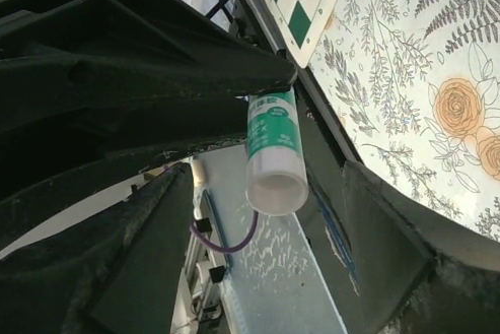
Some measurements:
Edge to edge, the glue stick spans 0.017 m.
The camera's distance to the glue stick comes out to 0.138 m.
